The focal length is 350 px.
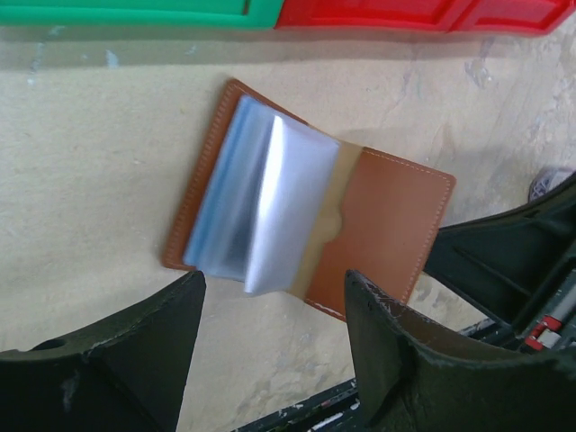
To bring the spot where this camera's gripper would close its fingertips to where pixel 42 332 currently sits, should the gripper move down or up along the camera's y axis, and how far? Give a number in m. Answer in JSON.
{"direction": "down", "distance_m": 0.030}

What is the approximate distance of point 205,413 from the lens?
0.734ft

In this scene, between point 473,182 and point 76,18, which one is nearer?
point 76,18

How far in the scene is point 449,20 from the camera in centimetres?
20.4

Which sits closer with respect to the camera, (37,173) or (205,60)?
(37,173)

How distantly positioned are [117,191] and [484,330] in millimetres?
384

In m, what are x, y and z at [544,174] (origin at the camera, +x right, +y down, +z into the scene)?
(0.263, -0.047, 0.361)

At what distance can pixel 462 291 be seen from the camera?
21.8 centimetres

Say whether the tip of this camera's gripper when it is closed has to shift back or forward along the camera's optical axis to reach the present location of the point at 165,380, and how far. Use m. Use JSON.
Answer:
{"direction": "back", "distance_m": 0.050}

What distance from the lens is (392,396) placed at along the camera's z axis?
8.1cm

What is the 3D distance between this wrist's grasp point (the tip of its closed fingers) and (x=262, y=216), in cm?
5.1

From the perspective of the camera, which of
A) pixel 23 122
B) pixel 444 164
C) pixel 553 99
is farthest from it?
pixel 553 99

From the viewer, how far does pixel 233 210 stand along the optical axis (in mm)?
192

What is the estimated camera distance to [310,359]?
10.23 inches

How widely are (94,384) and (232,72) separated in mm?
164

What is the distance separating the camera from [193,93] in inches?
7.00

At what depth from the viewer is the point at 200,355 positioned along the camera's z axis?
21.2cm

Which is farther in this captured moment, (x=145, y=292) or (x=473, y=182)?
(x=473, y=182)

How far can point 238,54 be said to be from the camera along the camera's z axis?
0.185 metres

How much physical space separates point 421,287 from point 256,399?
0.549 feet

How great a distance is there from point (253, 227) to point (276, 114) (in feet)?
0.202

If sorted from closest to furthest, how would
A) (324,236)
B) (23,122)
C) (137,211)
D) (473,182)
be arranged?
(23,122) < (137,211) < (324,236) < (473,182)

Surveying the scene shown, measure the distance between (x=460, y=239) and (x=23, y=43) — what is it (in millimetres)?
241

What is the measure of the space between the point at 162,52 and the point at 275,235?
0.106m

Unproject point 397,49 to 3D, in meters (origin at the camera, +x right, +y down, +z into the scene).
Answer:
(0.072, -0.116, 0.238)

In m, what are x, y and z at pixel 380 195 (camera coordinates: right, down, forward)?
(0.053, -0.014, 0.212)

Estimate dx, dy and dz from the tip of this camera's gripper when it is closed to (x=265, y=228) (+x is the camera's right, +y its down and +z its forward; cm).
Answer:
(-0.6, -2.0, 4.5)
